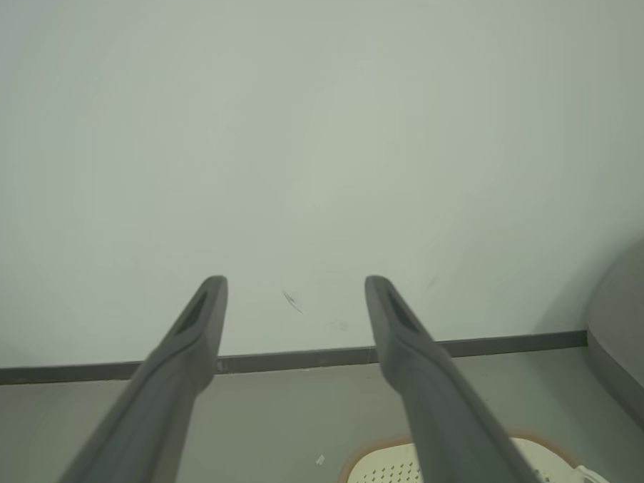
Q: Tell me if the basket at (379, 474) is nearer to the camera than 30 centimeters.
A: No
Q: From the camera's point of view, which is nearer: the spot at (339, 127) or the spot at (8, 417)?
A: The spot at (339, 127), I think.
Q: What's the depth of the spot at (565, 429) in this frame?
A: It's roughly 57.3 centimeters from the lens.
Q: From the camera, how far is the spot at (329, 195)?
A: Estimated at 50.6 centimeters.
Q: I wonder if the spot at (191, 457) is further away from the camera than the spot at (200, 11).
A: Yes
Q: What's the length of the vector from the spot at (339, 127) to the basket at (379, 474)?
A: approx 43.5 centimeters
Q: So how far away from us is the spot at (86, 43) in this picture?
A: 37.6 centimeters.
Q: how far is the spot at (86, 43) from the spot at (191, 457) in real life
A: It's about 57.9 centimeters.
